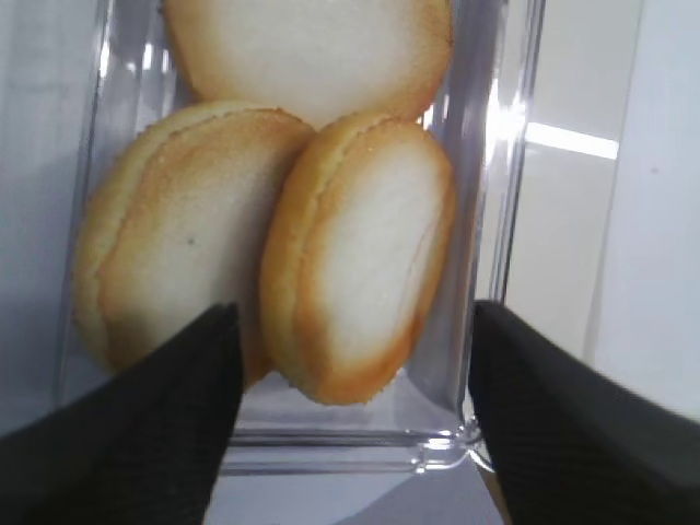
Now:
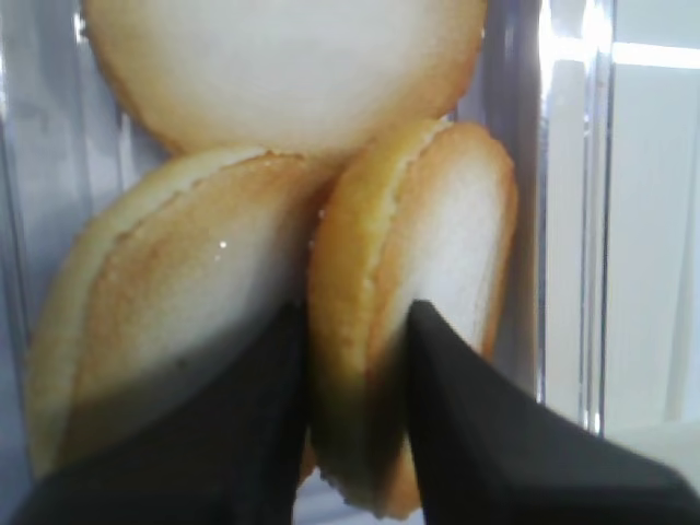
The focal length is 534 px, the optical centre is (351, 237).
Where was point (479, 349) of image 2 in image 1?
[411, 309]
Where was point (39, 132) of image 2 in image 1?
[104, 82]
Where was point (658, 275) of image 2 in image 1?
[566, 295]
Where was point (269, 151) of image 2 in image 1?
[279, 108]
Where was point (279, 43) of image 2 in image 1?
[298, 45]
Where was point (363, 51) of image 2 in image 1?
[357, 64]
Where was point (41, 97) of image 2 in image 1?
[111, 56]
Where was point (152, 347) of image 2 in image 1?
[175, 218]
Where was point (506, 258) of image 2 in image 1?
[443, 245]
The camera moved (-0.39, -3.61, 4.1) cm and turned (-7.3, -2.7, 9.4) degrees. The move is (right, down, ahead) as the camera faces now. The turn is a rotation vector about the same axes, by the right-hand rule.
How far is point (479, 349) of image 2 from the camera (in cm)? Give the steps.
In image 1: (411, 309)
Lens distortion: small
Without the rotation = (411, 309) rotated by (7.3, 2.7, -9.4) degrees = (441, 228)
Shift in y = 228 - 349 = -121 px
Pixels from centre = 228 - 237 = -9 px
Depth = (focal length * move down - pixels from centre * move ahead) / shift = (534 * (-3.61) - (-9) * 4.1) / (-121) = (-1927.74 - (-36.9)) / (-121) = -1890.84 / (-121) = 15.6 cm
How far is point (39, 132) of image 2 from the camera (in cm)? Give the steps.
In image 1: (104, 82)
Lens distortion: small
Without the rotation = (104, 82) rotated by (7.3, 2.7, -9.4) degrees = (97, 52)
Shift in y = 52 - 132 = -80 px
Pixels from centre = 52 - 237 = -185 px
Depth = (focal length * move down - pixels from centre * move ahead) / shift = (534 * (-3.61) - (-185) * 4.1) / (-80) = (-1927.74 - (-758.5)) / (-80) = -1169.24 / (-80) = 14.6 cm
